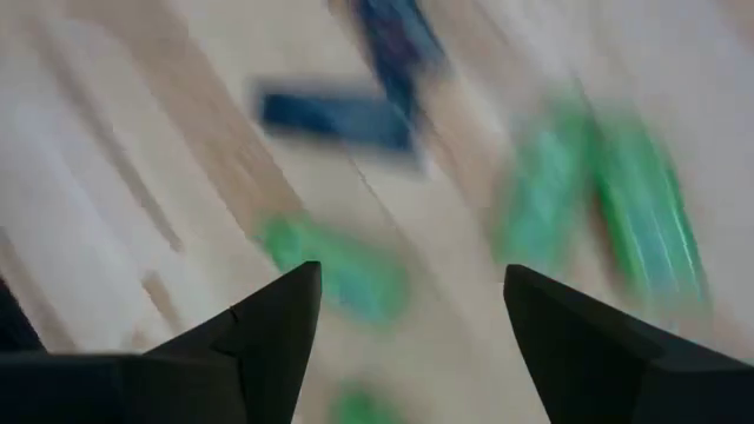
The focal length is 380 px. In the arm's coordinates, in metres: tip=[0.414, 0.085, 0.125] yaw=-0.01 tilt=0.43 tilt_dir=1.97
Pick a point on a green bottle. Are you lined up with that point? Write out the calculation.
Green bottle: pixel (650, 233)
Where the gripper would land: (431, 249)
Offset right in the picture ≈ 0.114 m
Offset up in the picture ≈ 0.011 m
Picture right, in the arm's axes = (cos(yaw), sin(yaw)) = (cos(-0.01), sin(-0.01)) = (1.000, -0.010)
Picture up, in the arm's axes = (-sin(yaw), cos(yaw)) = (0.010, 1.000)
Move = offset right × picture right + offset up × picture up = 0.114 × (1.000, -0.010) + 0.011 × (0.010, 1.000) = (0.114, 0.010) m
New position = tip + move = (0.414, 0.085) + (0.114, 0.010) = (0.528, 0.095) m
Length of the move = √(0.114² + 0.010²) = 0.114 m
Lined up (within 0.02 m)? 0.114 ≥ 0.02, so no
